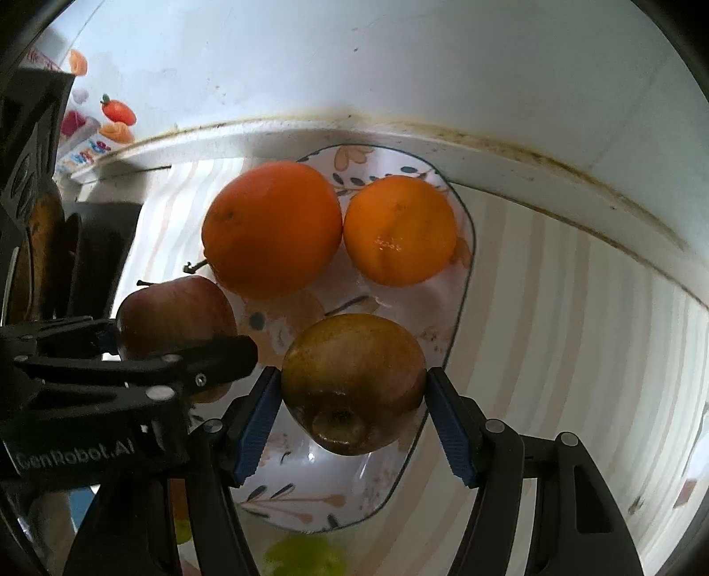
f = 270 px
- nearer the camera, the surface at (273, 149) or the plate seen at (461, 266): The plate seen at (461, 266)
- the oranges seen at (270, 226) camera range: 4.8 inches
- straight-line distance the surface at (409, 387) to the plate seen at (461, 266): 3.3 inches
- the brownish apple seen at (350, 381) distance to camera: 3.7 inches
